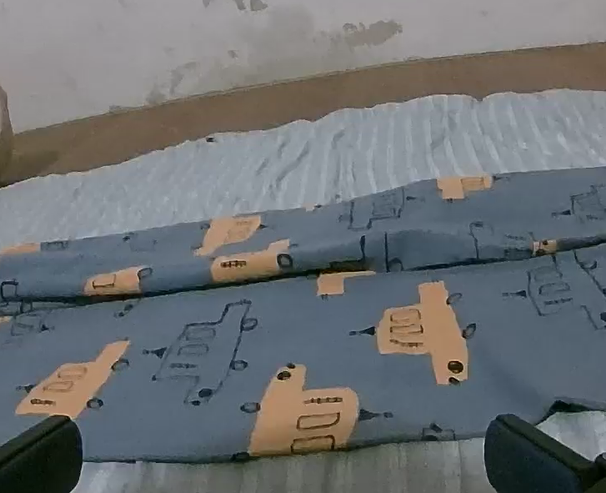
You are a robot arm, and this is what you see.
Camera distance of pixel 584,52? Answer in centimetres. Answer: About 124.7 cm.
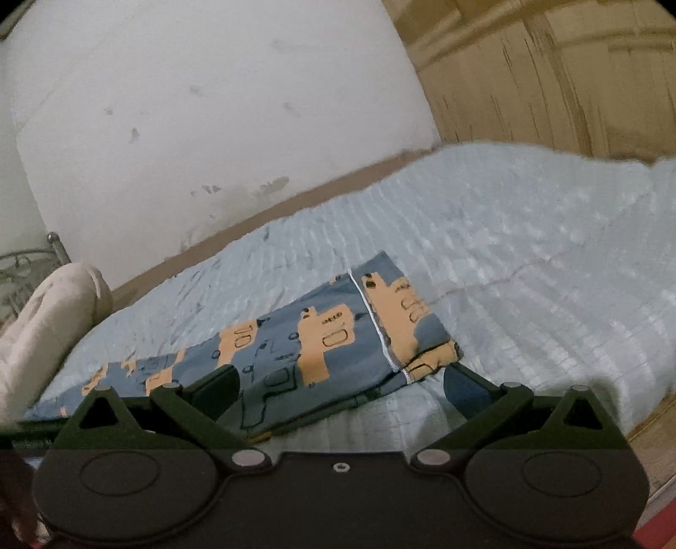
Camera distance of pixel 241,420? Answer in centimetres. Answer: About 16.6 cm.
